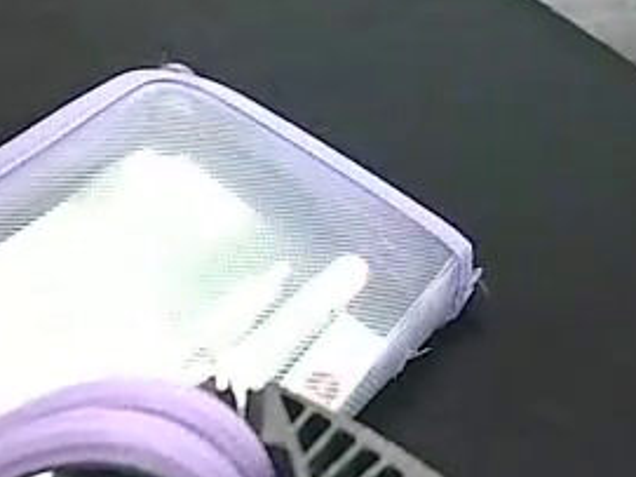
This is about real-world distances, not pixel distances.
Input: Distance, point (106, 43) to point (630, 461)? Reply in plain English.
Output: It's about 23.0 centimetres.
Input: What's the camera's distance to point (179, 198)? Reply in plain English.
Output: Roughly 32.8 centimetres.
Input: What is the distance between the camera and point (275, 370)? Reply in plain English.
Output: Somewhere near 28.6 centimetres.
